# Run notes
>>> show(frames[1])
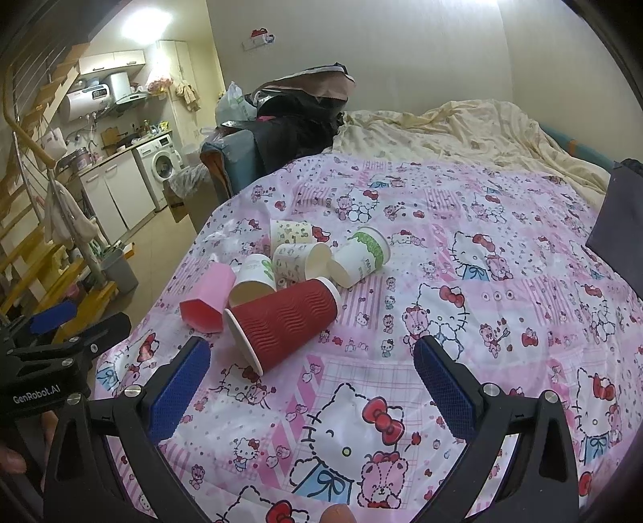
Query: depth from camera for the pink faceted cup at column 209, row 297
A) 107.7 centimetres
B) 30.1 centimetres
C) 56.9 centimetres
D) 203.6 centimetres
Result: B) 30.1 centimetres
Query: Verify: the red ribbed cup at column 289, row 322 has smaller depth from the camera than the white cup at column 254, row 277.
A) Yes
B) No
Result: A) Yes
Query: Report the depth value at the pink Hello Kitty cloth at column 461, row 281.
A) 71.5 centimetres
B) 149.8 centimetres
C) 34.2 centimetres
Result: C) 34.2 centimetres
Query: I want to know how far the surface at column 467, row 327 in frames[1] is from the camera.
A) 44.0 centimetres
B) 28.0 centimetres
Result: B) 28.0 centimetres
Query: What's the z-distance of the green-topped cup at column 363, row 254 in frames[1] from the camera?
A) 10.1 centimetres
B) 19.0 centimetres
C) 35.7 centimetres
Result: C) 35.7 centimetres
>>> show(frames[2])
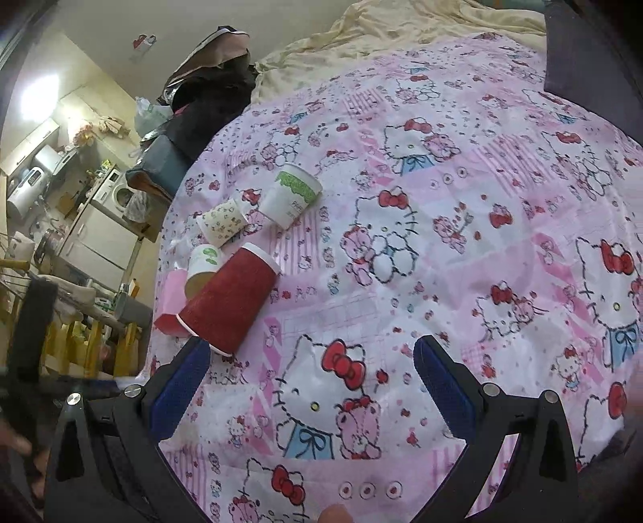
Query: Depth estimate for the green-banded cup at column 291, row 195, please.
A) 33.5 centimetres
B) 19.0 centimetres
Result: A) 33.5 centimetres
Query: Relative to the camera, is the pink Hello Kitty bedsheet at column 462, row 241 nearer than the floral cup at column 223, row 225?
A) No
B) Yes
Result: B) Yes
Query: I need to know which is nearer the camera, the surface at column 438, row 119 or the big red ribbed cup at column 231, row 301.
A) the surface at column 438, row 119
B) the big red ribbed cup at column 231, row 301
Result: B) the big red ribbed cup at column 231, row 301
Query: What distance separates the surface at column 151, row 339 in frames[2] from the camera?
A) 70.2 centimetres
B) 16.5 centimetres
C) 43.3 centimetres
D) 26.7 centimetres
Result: C) 43.3 centimetres
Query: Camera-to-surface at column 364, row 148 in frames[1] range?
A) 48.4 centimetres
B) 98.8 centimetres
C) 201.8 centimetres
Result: B) 98.8 centimetres
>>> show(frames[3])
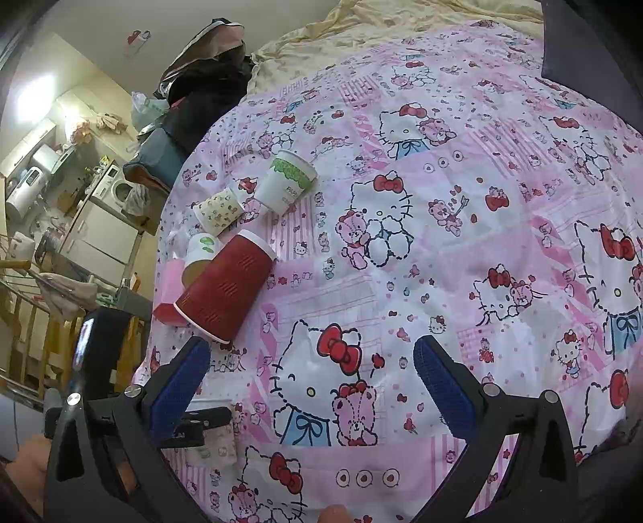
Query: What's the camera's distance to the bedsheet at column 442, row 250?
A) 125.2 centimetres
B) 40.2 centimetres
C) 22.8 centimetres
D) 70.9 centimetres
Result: C) 22.8 centimetres
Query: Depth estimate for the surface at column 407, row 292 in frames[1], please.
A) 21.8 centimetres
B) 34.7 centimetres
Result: B) 34.7 centimetres
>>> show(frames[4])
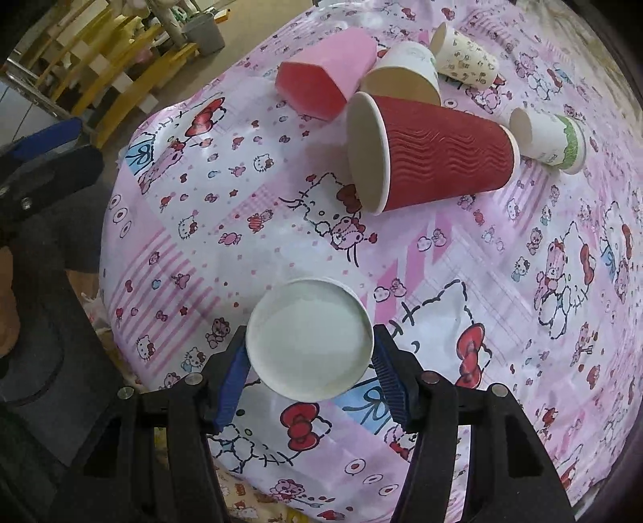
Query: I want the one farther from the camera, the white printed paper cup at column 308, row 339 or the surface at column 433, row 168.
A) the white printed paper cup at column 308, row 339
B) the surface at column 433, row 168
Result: B) the surface at column 433, row 168
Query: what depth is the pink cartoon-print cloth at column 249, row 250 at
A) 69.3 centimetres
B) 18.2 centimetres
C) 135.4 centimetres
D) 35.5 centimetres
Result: B) 18.2 centimetres
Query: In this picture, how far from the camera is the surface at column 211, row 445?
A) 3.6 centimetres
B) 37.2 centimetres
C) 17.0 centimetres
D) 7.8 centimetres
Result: C) 17.0 centimetres
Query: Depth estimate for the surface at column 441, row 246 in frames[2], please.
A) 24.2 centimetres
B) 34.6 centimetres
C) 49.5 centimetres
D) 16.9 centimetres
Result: A) 24.2 centimetres
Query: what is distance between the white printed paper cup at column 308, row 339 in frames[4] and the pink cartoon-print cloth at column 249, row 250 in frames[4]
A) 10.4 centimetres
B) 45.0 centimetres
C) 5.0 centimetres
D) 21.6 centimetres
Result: A) 10.4 centimetres
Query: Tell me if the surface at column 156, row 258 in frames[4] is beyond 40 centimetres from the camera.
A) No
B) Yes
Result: A) No
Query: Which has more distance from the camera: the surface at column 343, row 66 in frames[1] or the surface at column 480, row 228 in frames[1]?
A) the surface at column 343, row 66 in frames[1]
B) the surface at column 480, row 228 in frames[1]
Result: A) the surface at column 343, row 66 in frames[1]
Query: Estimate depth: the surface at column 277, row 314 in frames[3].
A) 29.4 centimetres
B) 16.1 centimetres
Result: A) 29.4 centimetres
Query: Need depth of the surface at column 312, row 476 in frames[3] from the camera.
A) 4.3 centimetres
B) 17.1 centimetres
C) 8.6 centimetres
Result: B) 17.1 centimetres
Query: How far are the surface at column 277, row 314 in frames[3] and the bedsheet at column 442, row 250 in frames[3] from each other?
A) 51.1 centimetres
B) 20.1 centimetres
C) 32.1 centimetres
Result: B) 20.1 centimetres
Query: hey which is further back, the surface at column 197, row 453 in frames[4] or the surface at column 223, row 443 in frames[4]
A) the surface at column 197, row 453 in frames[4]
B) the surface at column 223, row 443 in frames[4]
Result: B) the surface at column 223, row 443 in frames[4]
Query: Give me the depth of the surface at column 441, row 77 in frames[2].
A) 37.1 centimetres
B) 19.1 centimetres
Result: A) 37.1 centimetres
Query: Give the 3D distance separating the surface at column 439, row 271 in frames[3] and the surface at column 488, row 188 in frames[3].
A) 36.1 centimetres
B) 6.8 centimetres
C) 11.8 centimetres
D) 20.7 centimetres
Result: C) 11.8 centimetres
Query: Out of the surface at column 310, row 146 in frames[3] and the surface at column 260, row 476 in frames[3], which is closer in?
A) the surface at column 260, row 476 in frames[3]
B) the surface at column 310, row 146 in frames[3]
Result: A) the surface at column 260, row 476 in frames[3]
